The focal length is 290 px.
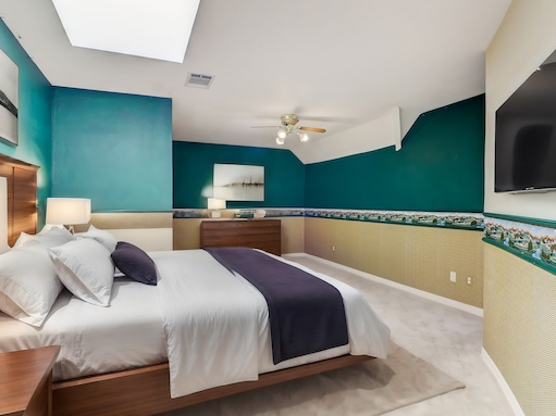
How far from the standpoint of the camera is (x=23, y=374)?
3.80 feet

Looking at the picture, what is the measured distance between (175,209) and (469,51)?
5329 mm

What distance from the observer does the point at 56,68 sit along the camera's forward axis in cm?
292

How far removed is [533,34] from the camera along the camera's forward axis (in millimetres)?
1612

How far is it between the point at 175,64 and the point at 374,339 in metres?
2.90

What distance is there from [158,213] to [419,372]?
3.27 metres

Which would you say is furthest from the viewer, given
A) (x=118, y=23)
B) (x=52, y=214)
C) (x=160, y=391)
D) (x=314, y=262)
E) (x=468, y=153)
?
(x=314, y=262)

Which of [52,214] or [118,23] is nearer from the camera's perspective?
[118,23]

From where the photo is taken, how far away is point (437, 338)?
2718 mm

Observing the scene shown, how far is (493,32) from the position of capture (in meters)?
2.13

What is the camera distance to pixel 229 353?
1.66 m

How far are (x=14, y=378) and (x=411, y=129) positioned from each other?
14.9ft

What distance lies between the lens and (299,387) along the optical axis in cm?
201

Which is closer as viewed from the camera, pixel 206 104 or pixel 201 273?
pixel 201 273

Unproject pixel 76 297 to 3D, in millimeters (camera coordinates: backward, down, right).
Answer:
(-1804, 535, -1208)

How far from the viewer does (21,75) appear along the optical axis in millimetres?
2498

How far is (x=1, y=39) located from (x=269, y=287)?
2.61 metres

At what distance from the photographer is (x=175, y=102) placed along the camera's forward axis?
388 centimetres

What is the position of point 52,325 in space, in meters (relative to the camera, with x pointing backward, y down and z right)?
(-1.50, 0.58, -1.12)

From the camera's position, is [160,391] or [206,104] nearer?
[160,391]

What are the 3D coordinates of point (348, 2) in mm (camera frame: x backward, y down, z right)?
(-1870, -1333, 460)

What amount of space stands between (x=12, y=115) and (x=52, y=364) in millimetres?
2003

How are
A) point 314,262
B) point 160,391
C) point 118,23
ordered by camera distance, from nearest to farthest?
point 160,391 → point 118,23 → point 314,262
